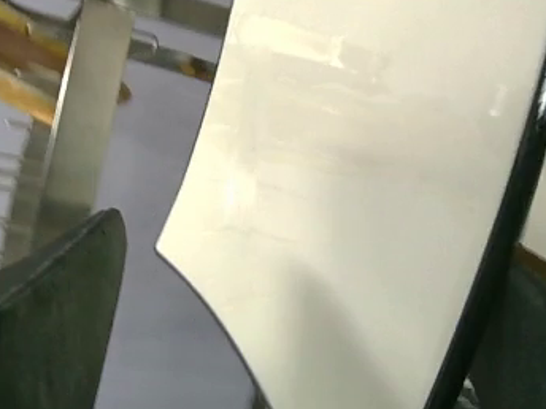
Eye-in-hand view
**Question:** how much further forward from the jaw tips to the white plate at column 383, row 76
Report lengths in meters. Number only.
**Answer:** 0.040

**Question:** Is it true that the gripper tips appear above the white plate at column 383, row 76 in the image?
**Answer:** no

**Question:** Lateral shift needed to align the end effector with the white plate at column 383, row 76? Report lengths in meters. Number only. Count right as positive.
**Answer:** 0.024

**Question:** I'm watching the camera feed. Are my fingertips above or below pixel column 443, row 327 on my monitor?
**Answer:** above

